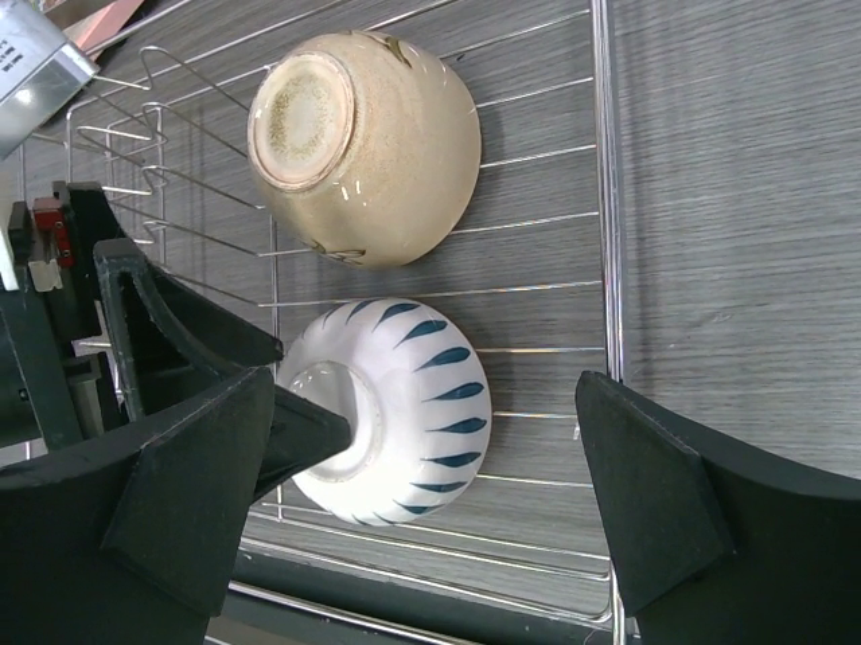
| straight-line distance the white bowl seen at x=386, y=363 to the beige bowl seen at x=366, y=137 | 9.3 cm |
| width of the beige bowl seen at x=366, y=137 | 10.5 cm |
